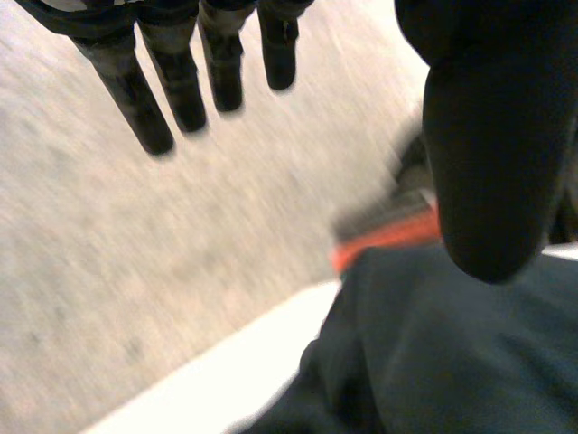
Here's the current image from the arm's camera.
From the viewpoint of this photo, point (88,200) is 0.56 metres away.
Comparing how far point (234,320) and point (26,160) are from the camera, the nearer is point (26,160).
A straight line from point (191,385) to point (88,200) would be 0.33 metres long.
